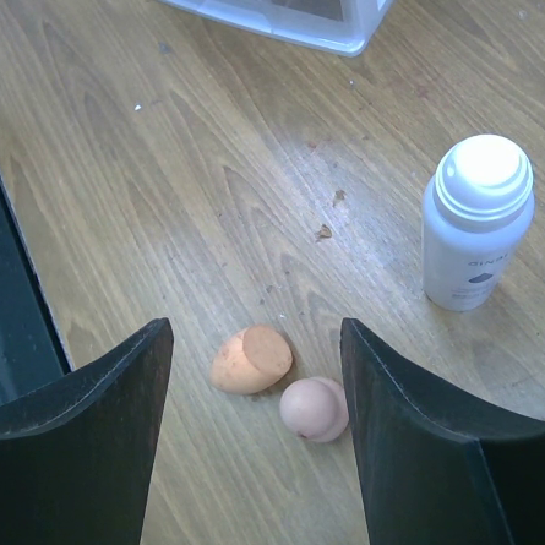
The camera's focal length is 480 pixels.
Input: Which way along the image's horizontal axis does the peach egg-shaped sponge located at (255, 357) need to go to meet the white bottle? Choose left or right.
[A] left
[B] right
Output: B
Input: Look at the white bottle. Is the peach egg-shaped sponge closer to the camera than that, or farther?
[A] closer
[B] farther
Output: B
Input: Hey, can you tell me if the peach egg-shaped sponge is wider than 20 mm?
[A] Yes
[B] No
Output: A
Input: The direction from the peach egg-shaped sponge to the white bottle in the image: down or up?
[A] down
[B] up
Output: B
